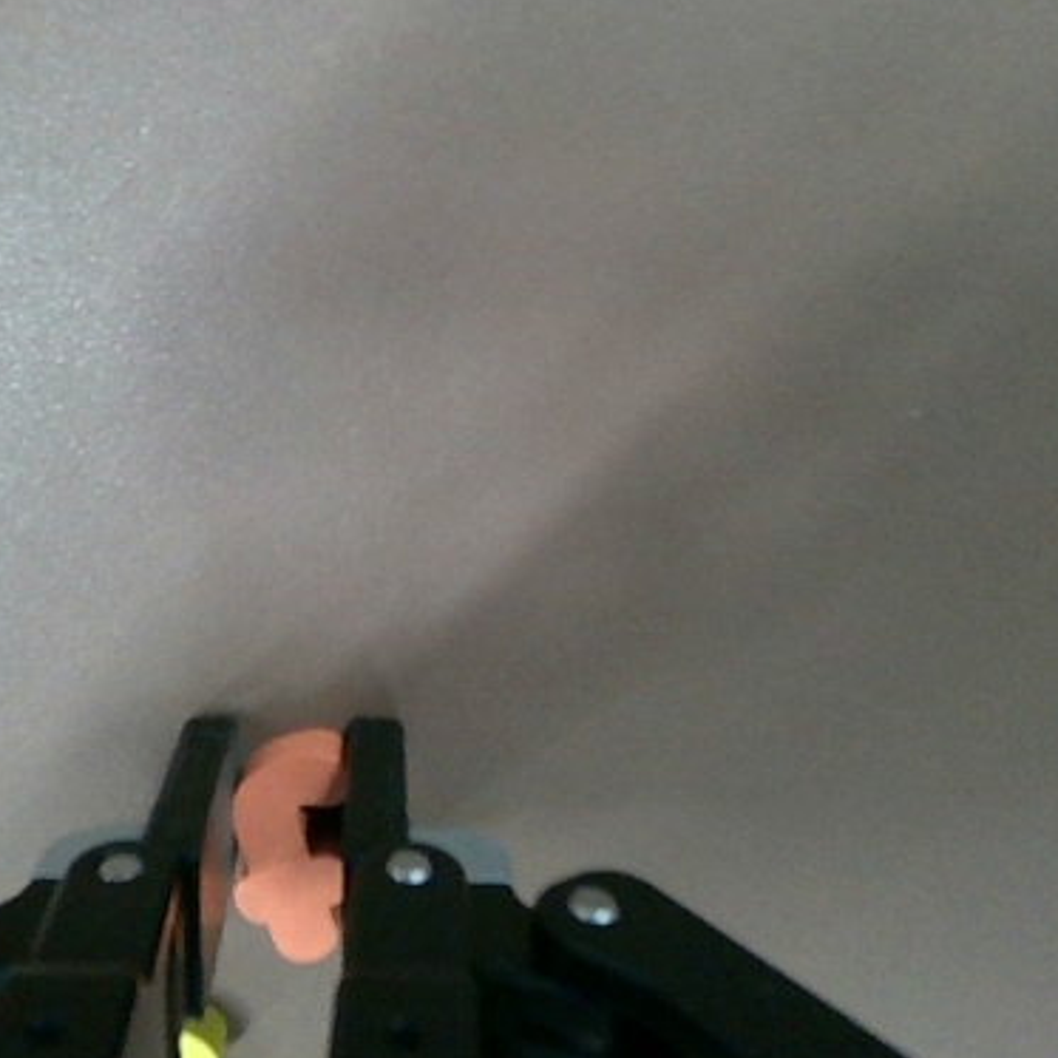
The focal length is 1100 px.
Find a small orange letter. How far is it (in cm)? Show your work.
Position in the image: (285, 838)
Opposite edges: (285, 957), (290, 733)
Span in pixels = √((290 − 285)² + (957 − 733)²) = 224 px
Physical span ≈ 3.0 cm
Distance = focal length × physical span ÷ span in pixels = 1100 × 3.0 ÷ 224 = 14.7 cm
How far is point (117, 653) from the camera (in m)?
0.158
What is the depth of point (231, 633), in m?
0.157
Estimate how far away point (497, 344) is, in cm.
15.0
